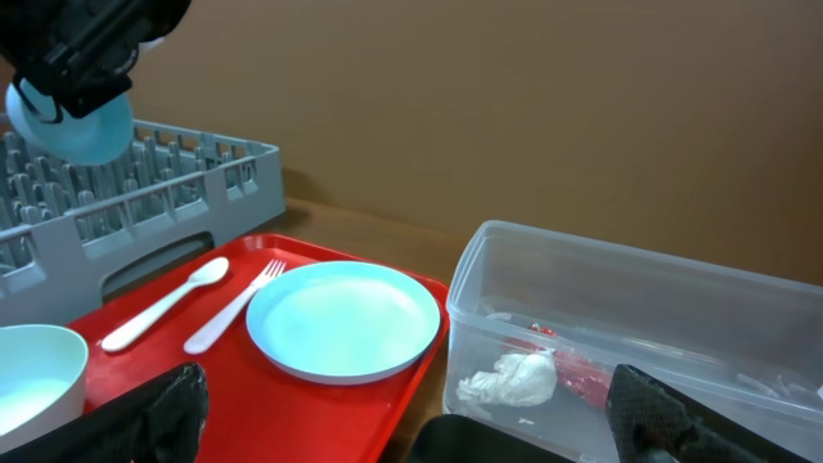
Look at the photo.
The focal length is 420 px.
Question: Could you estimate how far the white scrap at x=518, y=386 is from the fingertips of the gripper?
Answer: about 21.2 cm

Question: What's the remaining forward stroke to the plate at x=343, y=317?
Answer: about 27.5 cm

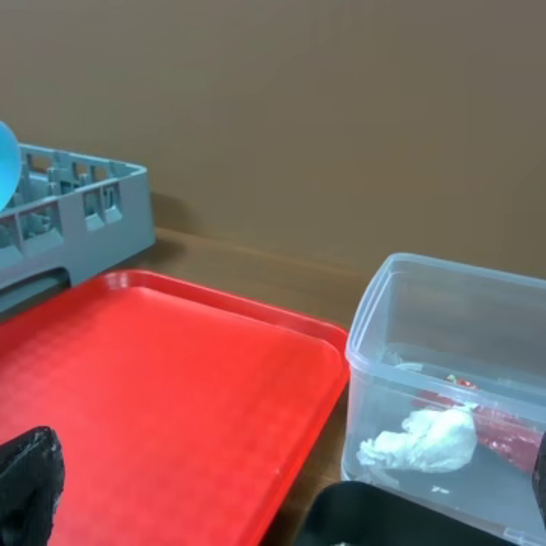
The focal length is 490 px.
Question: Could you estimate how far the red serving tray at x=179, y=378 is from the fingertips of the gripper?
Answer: about 32.6 cm

